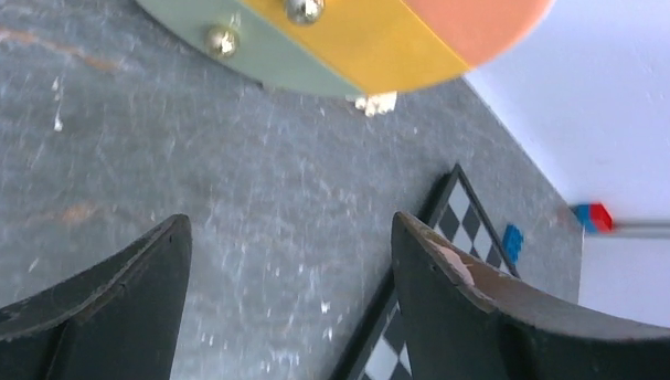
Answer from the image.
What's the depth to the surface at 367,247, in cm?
48.1
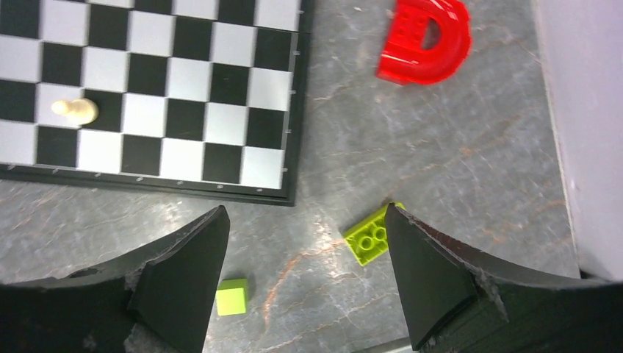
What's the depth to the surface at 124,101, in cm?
27.5
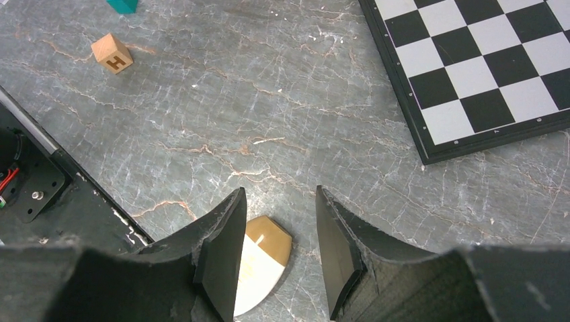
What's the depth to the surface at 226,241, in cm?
9.2
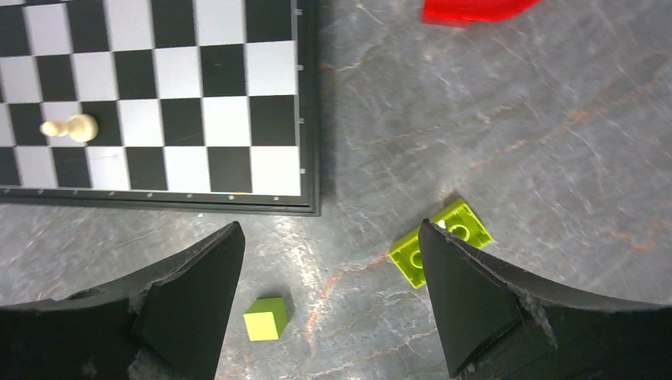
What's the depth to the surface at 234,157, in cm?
25.2
